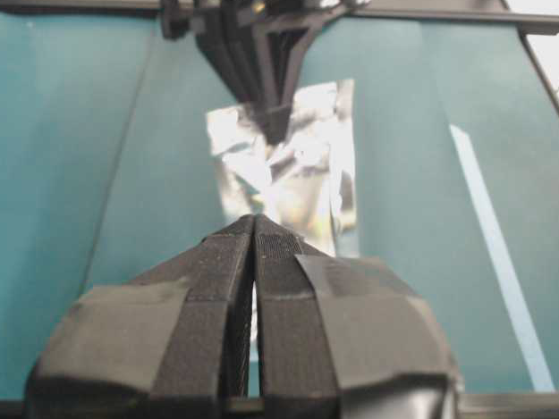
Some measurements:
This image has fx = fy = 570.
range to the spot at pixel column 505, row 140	541 millimeters.
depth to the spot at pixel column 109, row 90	573 millimeters.
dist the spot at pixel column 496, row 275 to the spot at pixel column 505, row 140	168 millimeters.
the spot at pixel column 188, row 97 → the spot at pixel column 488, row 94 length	309 millimeters.
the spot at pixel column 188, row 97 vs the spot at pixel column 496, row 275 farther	The spot at pixel column 188, row 97.
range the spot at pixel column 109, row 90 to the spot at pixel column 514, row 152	398 millimeters.
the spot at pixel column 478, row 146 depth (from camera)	533 millimeters.
